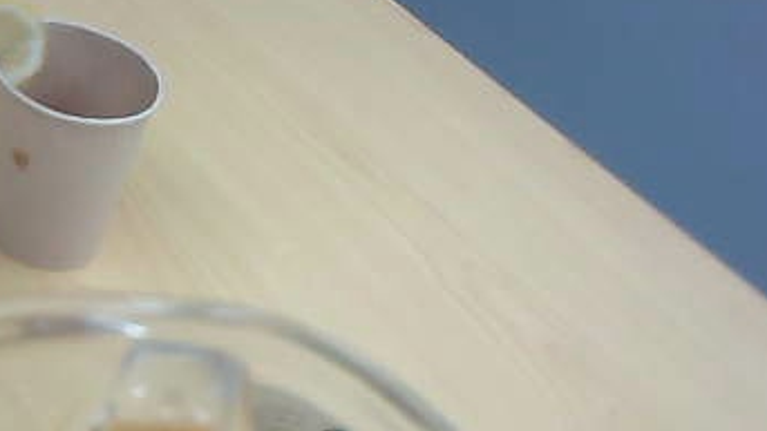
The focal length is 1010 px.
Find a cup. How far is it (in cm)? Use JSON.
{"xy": [65, 132], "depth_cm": 41.1}
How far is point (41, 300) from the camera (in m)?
0.462
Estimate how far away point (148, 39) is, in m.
0.653
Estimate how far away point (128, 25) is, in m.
0.657
